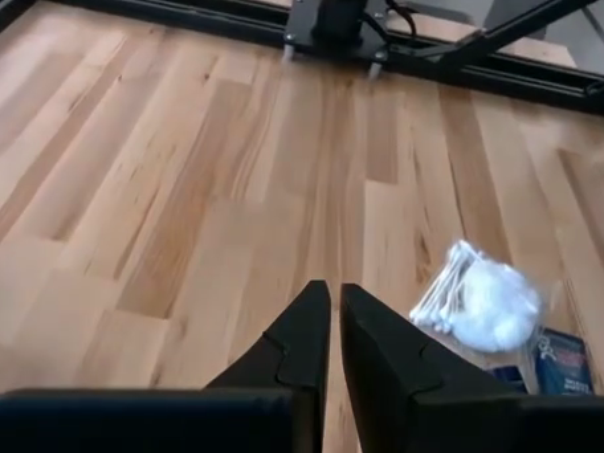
Depth reading at pixel 384,440? Reply in plain English. Answer: It's 7.0cm away.
Figure out whether the white packet seen at 480,297 or pixel 559,88 is nearer the camera. Reply in plain English. Answer: The white packet seen at 480,297 is in front.
What's the distance from my viewpoint to pixel 223,412? Reply in plain English. Answer: The camera is 3.4cm from pixel 223,412.
From where the camera stands, is pixel 224,93 or pixel 190,321 closer? Reply in plain English. Answer: Looks like pixel 190,321.
Can you tell how far pixel 273,118 is from the camera? Reply in plain English. Answer: Estimated at 44.4cm.
